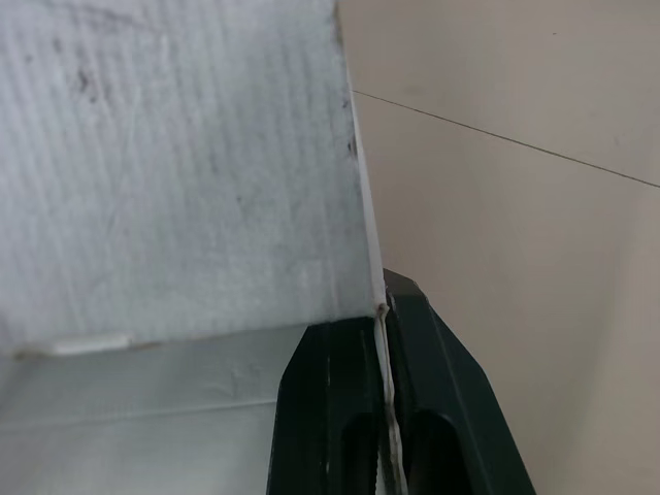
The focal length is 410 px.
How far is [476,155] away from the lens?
0.641 ft

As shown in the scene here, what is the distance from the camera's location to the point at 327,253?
62mm

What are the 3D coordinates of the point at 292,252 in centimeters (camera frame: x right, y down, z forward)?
(-0.6, 0.0, 6.2)

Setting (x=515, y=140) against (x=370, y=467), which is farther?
(x=515, y=140)

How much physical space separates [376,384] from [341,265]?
2.0 cm

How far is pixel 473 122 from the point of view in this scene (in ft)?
0.670

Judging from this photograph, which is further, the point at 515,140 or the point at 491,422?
the point at 515,140

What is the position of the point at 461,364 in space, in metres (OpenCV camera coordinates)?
(0.021, 0.018, 0.066)

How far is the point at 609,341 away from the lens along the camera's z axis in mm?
151

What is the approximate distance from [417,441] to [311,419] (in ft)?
0.055

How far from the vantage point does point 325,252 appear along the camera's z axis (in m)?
0.062

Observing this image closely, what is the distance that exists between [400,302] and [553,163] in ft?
0.535

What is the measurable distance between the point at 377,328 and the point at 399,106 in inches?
6.91

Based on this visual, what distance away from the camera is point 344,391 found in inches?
2.48

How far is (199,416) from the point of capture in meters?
0.091

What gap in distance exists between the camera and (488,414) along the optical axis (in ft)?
0.198

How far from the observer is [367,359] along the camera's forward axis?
0.066 m

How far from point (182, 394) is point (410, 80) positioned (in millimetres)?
199

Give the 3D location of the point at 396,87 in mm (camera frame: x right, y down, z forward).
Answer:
(36, -92, 222)
